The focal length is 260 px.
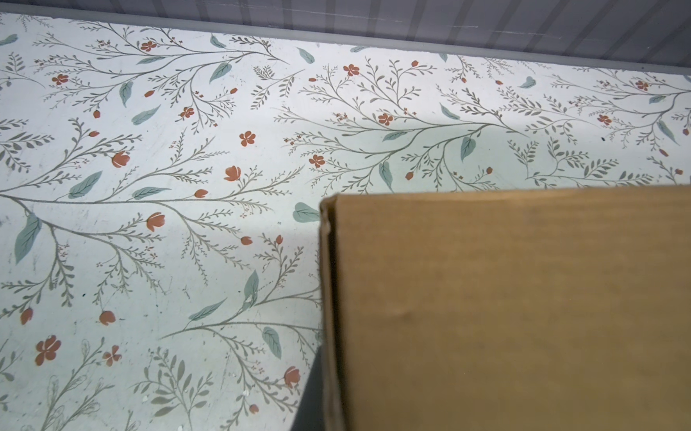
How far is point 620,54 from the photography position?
1.240ft

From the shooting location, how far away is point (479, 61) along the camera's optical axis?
0.332 m

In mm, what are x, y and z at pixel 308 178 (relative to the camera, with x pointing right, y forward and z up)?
(-36, 250, 34)

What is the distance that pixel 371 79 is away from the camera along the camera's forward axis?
0.998ft

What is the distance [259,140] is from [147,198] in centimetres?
11.2

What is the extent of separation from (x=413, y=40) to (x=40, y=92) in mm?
437

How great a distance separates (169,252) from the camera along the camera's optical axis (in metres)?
0.212

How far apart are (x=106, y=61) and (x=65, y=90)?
50 mm

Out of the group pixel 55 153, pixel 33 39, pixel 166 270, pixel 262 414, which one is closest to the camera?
pixel 262 414

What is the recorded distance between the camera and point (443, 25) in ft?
1.135

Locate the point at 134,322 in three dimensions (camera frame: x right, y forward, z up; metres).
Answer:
(-0.158, 0.192, -0.075)

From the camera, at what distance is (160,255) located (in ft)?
0.691

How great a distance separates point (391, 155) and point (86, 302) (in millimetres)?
281

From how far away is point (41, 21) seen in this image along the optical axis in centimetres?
28.9

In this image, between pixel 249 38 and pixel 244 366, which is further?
pixel 249 38

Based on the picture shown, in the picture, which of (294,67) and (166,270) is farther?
(294,67)

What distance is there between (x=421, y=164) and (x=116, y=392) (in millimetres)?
298

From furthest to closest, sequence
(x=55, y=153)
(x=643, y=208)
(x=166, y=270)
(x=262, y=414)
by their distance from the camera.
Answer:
(x=55, y=153), (x=166, y=270), (x=262, y=414), (x=643, y=208)

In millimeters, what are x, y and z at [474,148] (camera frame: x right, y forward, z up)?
(135, 282, 67)

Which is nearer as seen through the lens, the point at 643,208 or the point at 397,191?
the point at 643,208

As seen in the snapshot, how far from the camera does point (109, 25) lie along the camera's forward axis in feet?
0.975

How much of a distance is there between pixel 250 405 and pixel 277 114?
241mm

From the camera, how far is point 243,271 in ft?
0.699
